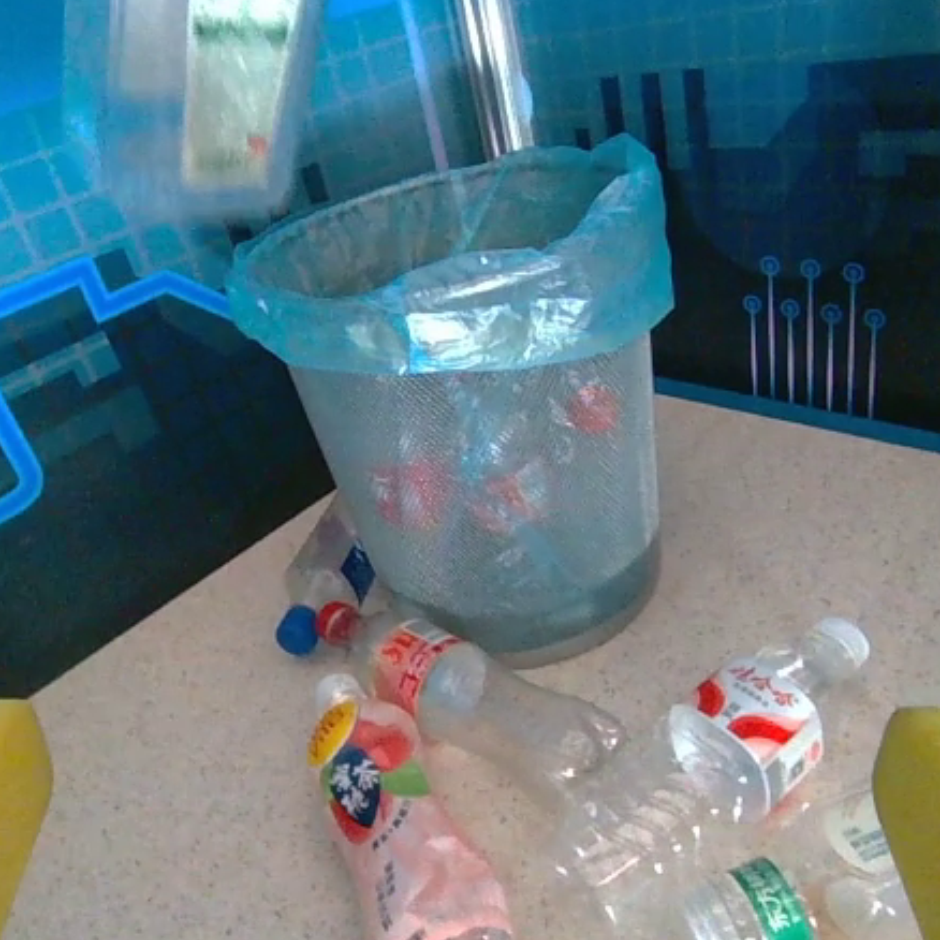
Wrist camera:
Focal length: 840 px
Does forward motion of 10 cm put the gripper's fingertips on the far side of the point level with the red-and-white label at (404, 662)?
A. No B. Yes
A
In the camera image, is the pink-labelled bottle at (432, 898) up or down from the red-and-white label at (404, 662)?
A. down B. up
A
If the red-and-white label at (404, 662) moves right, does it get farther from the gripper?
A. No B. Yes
A
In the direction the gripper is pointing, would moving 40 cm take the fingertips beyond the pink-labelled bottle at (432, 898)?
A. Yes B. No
A
